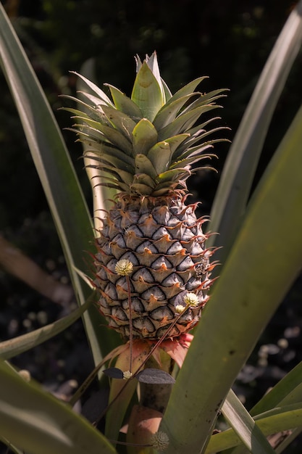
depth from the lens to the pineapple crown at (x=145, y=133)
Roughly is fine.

65 centimetres or so.

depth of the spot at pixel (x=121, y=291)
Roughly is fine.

67 centimetres or so.

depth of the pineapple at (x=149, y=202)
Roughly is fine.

69 centimetres or so.

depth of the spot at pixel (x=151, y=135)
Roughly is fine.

66 centimetres or so.

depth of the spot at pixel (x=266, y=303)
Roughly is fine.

48 centimetres or so.

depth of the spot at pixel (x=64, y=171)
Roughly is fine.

79 centimetres or so.

